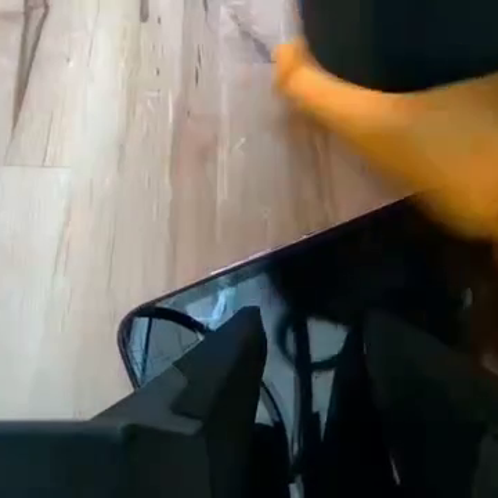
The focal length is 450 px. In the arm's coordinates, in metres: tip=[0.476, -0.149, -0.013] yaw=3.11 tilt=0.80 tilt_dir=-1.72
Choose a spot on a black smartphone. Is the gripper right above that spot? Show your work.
Black smartphone: pixel (230, 298)
Where the gripper would land: (309, 340)
Error right in the image ≈ -0.021 m
Error up in the image ≈ 0.011 m
Image right, in the arm's axes = (cos(yaw), sin(yaw)) = (cos(3.11), sin(3.11)) = (-1.000, 0.032)
Image up, in the arm's axes = (-sin(yaw), cos(yaw)) = (-0.032, -1.000)
Move = error right × image right + error up × image up = -0.021 × (-1.000, 0.032) + 0.011 × (-0.032, -1.000) = (0.021, -0.012) m
Goal = tip + move = (0.476, -0.149) + (0.021, -0.012) = (0.497, -0.161) m
Distance to move = √(0.021² + (-0.012)²) = 0.024 m
Lined up (within 0.02 m)? 0.024 ≥ 0.02, so no
